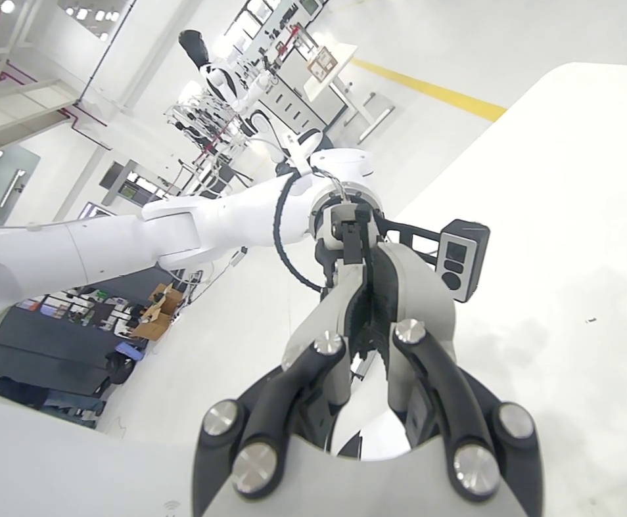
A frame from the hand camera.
Question: what is distance of the surface at (422, 17) to the camera
Answer: 3.16 metres.

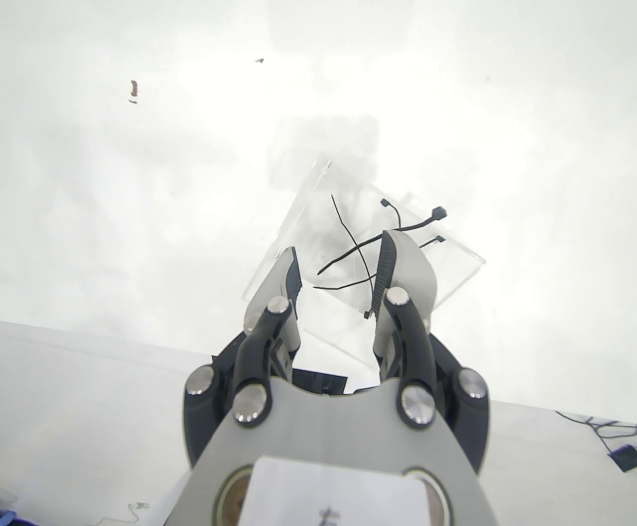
Question: what is distance of the surface at (395, 128) to the camera
Answer: 0.13 metres.

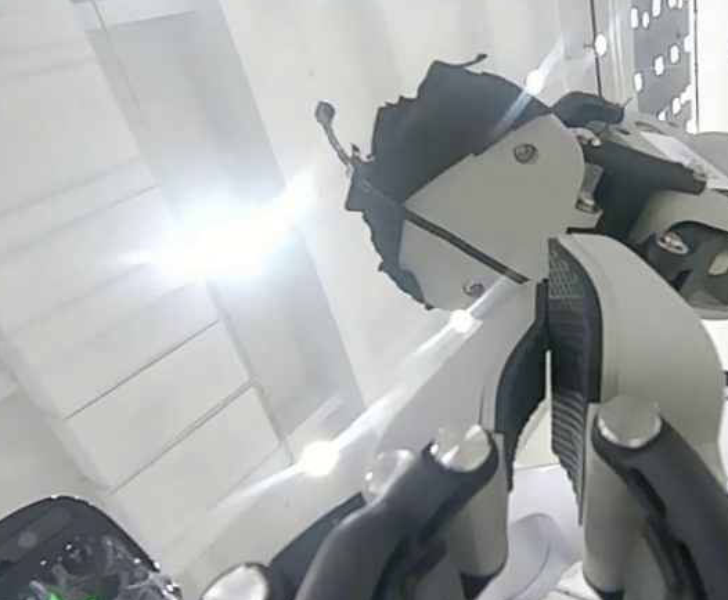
Question: what is distance of the surface at (86, 249) to the camera
Answer: 5.02 metres.

